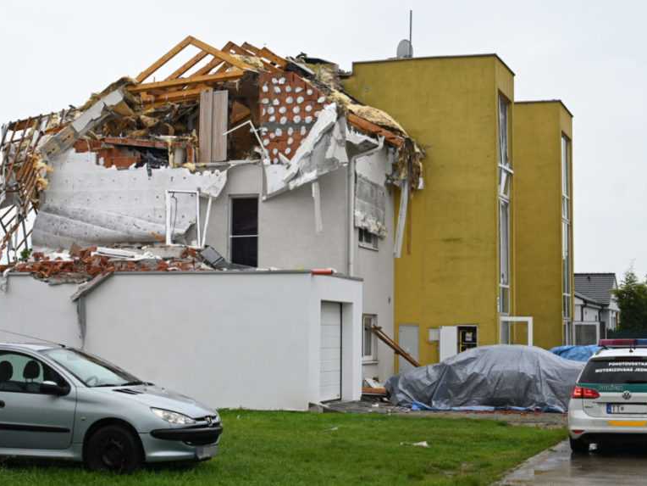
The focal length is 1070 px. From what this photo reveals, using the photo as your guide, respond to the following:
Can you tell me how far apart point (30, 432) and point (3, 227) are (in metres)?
17.3

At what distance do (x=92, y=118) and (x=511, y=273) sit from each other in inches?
550

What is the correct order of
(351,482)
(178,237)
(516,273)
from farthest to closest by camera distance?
(516,273)
(178,237)
(351,482)

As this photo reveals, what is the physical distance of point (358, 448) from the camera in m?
15.1

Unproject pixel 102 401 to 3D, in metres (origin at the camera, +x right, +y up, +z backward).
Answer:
(-2.49, -1.78, -11.96)

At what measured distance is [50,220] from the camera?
2827 cm

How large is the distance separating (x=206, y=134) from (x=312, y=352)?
8881mm

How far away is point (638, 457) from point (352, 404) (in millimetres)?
8658

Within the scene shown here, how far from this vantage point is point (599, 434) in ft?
49.0

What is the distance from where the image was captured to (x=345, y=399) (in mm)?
23592

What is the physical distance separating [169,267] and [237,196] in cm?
465

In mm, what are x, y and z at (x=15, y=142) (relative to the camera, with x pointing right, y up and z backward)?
(-8482, 2754, -29196)

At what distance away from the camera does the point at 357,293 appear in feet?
79.7

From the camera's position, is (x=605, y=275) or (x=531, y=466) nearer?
(x=531, y=466)

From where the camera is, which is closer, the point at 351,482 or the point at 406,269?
the point at 351,482

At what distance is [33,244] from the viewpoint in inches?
1113

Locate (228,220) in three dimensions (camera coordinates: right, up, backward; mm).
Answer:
(-2493, 576, -27831)

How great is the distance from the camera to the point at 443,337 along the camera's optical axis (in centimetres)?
3051

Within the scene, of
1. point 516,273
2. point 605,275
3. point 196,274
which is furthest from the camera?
point 605,275

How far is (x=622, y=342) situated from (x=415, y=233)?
13.3 m

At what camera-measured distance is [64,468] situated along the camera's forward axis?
12.1 metres

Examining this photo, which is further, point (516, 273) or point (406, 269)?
point (516, 273)

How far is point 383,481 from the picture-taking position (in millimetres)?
12149
